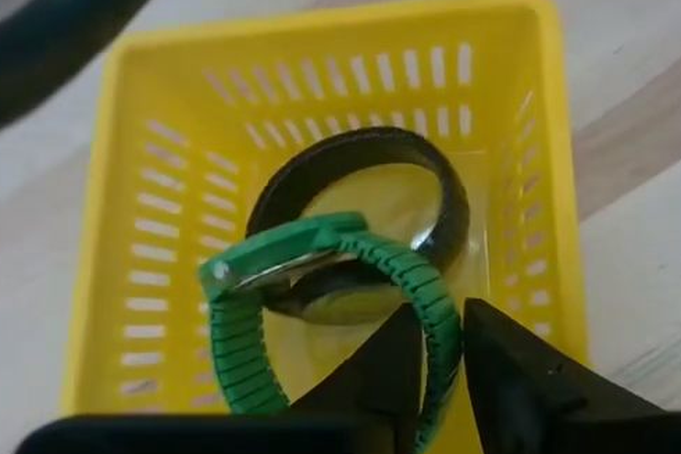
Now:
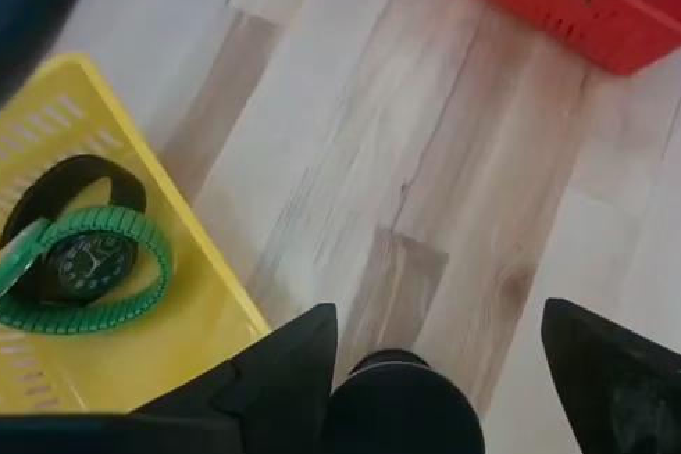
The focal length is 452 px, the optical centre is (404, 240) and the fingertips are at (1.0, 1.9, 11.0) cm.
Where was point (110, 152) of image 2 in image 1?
[452, 136]
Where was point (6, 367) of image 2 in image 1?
[187, 372]
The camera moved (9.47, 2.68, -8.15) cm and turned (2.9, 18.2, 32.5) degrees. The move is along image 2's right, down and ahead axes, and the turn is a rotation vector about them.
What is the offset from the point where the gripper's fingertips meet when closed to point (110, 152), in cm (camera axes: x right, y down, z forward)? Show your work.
In image 1: (452, 136)
Lens distortion: small
Without the rotation = (452, 136) rotated by (-2.9, -18.2, -32.5) degrees = (255, 186)
Shift in x = 255 - 110 = 145 px
Pixels from centre = 255 - 404 = -149 px
Depth = (focal length * move right - pixels from centre * move ahead) / shift = (452 * 9.47 - (-149) * (-8.15)) / 145 = (4280.44 - 1214.35) / 145 = 3066.09 / 145 = 21.1 cm
Right of the camera ~ -13.9 cm
Down from the camera ~ -4.2 cm
Offset = (right, down, depth) - fingertips = (-13.9, -4.2, 21.1) - (1.0, 1.9, 11.0) = (-14.9, -6.1, 10.1) cm
Is that point where the fingertips would close? no
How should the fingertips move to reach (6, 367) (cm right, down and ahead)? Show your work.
In image 1: (187, 372)
Lens distortion: small
Without the rotation = (187, 372) rotated by (-2.9, -18.2, -32.5) degrees = (122, 590)
Shift in y = 590 - 367 = 223 px
Pixels from centre = 590 - 240 = 350 px
Depth = (focal length * move down - pixels from centre * move ahead) / shift = (452 * 2.68 - 350 * (-8.15)) / 223 = (1211.36 - (-2852.5)) / 223 = 4063.86 / 223 = 18.2 cm
Right of the camera ~ -16.3 cm
Down from the camera ~ 5.2 cm
Offset = (right, down, depth) - fingertips = (-16.3, 5.2, 18.2) - (1.0, 1.9, 11.0) = (-17.3, 3.3, 7.2) cm
Is that point where the fingertips would close? no
